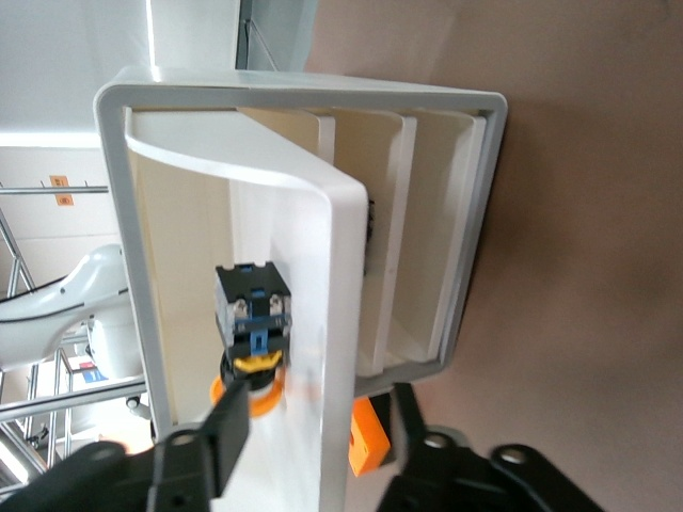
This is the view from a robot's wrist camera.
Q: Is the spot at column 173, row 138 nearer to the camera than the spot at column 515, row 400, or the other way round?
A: the spot at column 173, row 138
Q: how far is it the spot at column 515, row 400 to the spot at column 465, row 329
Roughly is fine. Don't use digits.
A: eighty-one millimetres
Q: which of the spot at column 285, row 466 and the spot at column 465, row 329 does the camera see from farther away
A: the spot at column 465, row 329
